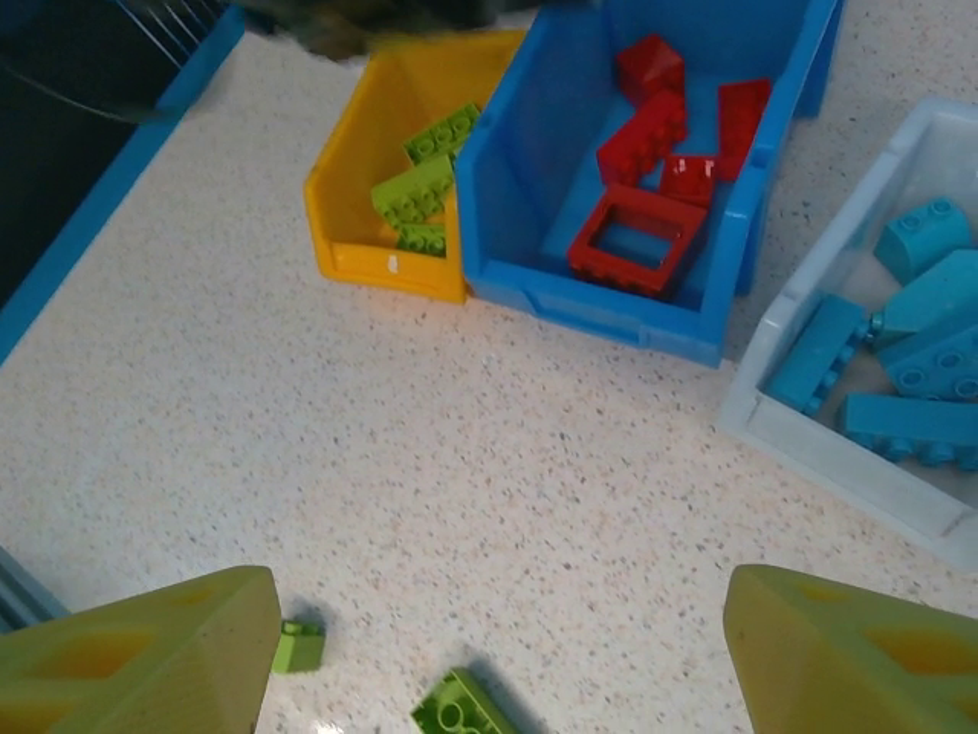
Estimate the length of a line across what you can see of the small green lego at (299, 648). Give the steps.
True span ≈ 2.7 cm
Endpoints: (294, 672), (306, 623)
Span in pixels = sqrt((306 - 294)^2 + (672 - 623)^2) = 50 px
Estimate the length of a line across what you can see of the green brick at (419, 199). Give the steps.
True span ≈ 3.7 cm
Endpoints: (406, 171), (428, 218)
Span in pixels = sqrt((428 - 406)^2 + (218 - 171)^2) = 52 px
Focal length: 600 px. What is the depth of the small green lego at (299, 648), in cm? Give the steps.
Distance = focal length * true span / span in pixels = 600 * 2.7 / 50 = 32.4 cm
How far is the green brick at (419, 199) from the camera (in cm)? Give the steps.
Distance = focal length * true span / span in pixels = 600 * 3.7 / 52 = 42.7 cm
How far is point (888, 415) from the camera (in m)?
0.275
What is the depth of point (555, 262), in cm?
40.2
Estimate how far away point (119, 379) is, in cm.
49.7
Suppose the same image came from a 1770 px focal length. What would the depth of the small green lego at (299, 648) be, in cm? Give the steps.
Distance = focal length * true span / span in pixels = 1770 * 2.7 / 50 = 95.6 cm
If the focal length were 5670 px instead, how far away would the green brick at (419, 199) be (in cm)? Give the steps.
Distance = focal length * true span / span in pixels = 5670 * 3.7 / 52 = 403.4 cm
